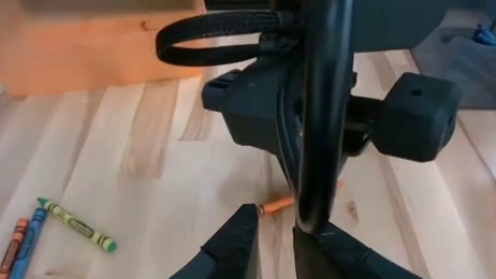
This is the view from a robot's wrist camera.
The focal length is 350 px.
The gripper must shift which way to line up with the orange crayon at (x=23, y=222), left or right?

left

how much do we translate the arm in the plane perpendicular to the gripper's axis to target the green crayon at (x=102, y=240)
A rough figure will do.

left: 13cm / down: 10cm

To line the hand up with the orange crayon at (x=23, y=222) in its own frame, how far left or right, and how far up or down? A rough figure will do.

left: 20cm / down: 9cm

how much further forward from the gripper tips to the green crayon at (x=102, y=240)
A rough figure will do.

15cm

